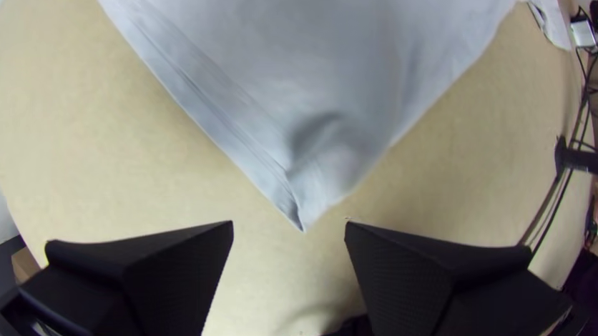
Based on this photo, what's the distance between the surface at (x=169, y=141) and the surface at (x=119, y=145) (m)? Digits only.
0.044
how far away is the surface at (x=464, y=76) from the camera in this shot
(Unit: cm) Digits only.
16.2
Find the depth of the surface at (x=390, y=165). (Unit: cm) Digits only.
16.4
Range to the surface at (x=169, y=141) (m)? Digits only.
0.146
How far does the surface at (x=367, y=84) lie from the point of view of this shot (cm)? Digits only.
15.4
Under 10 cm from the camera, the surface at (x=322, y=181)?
nope
